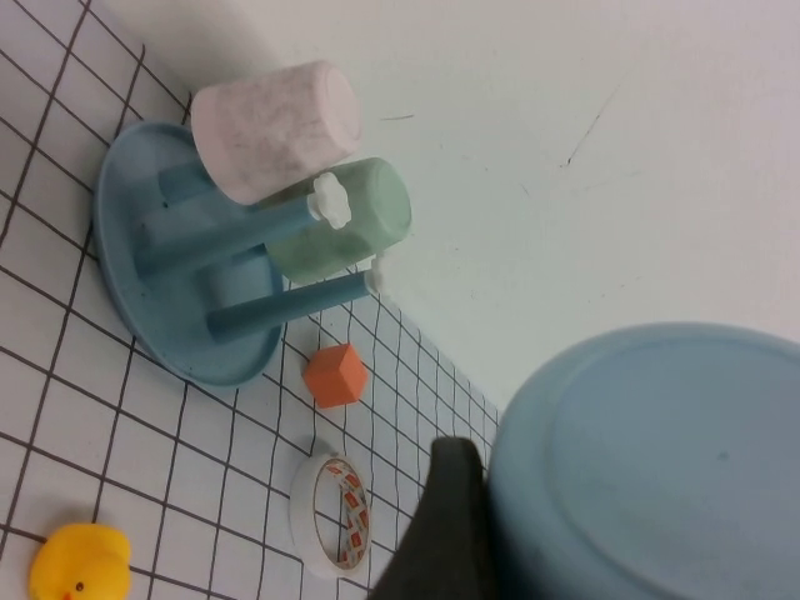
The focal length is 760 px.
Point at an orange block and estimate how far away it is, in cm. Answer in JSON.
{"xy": [334, 376], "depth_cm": 61.8}
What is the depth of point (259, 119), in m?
0.459
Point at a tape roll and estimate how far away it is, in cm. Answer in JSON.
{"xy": [331, 513], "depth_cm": 61.2}
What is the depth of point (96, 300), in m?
0.446
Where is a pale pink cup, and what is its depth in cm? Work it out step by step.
Pixel: (276, 125)
Edges: (200, 154), (357, 102)
Apparent size = sqrt((357 - 200)**2 + (154 - 102)**2) = 165 px
True size ~ 10.4 cm
Distance = focal length * true size / apparent size = 760 * 10.4 / 165 = 47.9 cm
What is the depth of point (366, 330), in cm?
77.1
